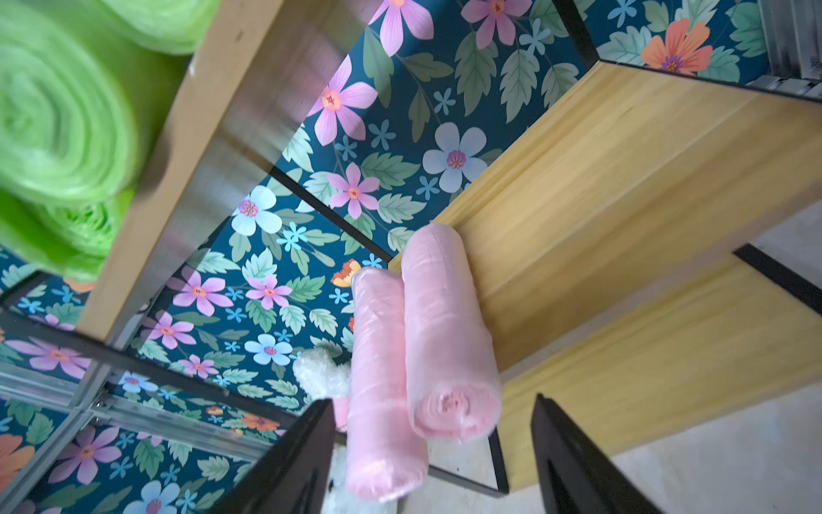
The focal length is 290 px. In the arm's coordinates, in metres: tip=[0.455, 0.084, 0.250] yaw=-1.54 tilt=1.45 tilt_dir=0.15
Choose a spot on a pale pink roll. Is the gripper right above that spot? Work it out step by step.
Pale pink roll: at (455, 388)
Spot straight below the gripper: (547, 473)
Gap right in the image ≈ -0.012 m
Gap up in the image ≈ 0.024 m
Image right, in the arm's axes = (cos(yaw), sin(yaw)) = (cos(-1.54), sin(-1.54)) = (0.031, -1.000)
Image up, in the arm's axes = (-sin(yaw), cos(yaw)) = (1.000, 0.031)
Move = gap right * image right + gap up * image up = -0.012 * (0.031, -1.000) + 0.024 * (1.000, 0.031) = (0.024, 0.013) m
New position = tip + move = (0.455, 0.084) + (0.024, 0.013) = (0.479, 0.097) m
Length of the move = sqrt(0.024^2 + 0.013^2) = 0.027 m
Lined up (within 0.02 m)? 0.027 >= 0.02, so no
